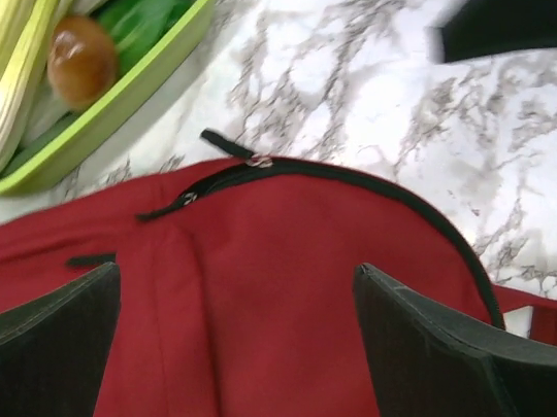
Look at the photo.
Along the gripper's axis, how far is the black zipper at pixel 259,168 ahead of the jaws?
approximately 5.0 in

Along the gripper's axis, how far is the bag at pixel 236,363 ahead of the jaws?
approximately 0.3 in

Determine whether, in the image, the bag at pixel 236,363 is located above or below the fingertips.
below

